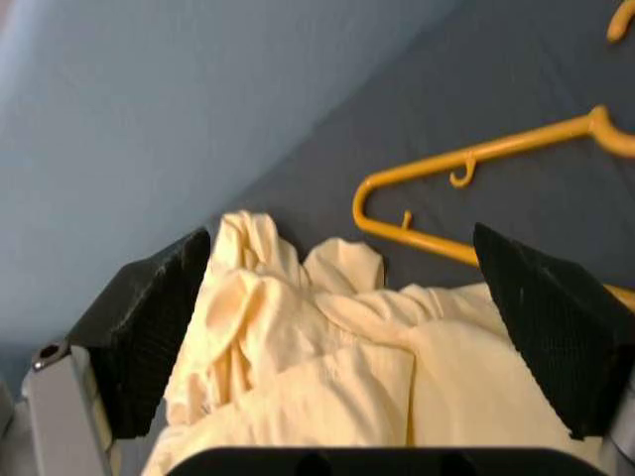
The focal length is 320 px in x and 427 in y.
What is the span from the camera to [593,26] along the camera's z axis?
0.835 ft

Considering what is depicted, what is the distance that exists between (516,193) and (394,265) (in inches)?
4.21

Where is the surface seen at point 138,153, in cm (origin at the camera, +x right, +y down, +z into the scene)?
(-32.2, -11.9, 58.5)

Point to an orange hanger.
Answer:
[466,165]

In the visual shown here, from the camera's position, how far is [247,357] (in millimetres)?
298

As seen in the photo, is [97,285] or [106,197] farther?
[97,285]

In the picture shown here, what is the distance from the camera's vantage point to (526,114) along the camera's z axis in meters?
0.27

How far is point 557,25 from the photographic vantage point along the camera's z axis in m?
0.27

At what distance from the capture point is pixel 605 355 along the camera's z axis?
0.07 metres

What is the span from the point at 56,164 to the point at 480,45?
70.1cm

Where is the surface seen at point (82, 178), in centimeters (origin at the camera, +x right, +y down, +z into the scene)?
(-44.7, -8.9, 61.6)

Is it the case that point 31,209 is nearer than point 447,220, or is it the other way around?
point 447,220

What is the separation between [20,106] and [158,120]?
8.28 inches

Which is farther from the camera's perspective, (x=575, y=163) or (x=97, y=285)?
(x=97, y=285)

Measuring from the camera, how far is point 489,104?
11.45 inches

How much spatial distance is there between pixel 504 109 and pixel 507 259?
22.9 cm

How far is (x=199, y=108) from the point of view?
53.0 cm

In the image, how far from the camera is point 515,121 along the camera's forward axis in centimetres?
27.1
